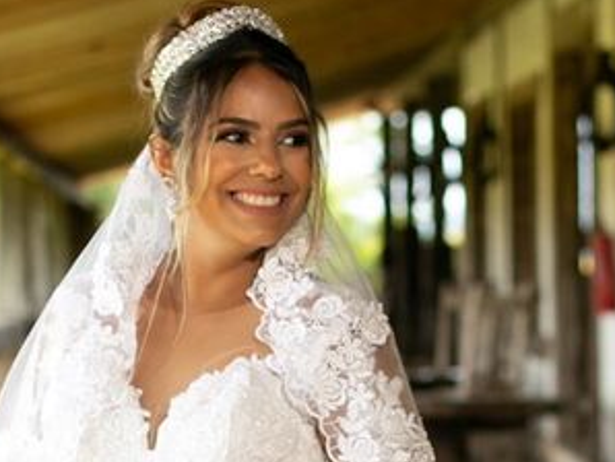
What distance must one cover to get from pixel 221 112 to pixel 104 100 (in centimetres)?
999

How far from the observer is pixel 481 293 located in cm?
1062

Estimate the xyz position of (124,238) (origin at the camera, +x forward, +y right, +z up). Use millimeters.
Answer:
(2857, -253, -10)

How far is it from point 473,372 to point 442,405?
5.58 ft

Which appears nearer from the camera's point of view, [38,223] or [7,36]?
[7,36]

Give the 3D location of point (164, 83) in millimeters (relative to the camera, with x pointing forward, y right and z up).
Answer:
(2642, -183, 189)

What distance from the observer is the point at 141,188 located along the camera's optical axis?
2.92 m

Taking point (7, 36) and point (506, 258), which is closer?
point (7, 36)

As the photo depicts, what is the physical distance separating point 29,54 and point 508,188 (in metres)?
5.23

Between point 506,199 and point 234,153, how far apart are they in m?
11.5

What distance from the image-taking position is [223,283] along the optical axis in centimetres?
269

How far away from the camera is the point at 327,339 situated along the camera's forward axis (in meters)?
2.55

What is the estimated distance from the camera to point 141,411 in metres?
2.60

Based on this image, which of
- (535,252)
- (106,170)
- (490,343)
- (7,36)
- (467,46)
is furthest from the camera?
(106,170)

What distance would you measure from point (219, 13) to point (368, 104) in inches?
642

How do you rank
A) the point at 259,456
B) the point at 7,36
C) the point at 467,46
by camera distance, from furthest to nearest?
1. the point at 467,46
2. the point at 7,36
3. the point at 259,456

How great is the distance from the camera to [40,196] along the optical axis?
58.6 ft

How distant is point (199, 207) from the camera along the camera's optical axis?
8.54ft

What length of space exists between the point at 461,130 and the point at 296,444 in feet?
40.4

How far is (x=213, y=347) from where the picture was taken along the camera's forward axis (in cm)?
266

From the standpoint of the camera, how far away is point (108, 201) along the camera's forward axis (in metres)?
52.7

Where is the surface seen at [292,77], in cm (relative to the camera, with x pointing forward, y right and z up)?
(258, -2, 19)

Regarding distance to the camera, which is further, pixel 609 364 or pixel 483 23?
pixel 483 23
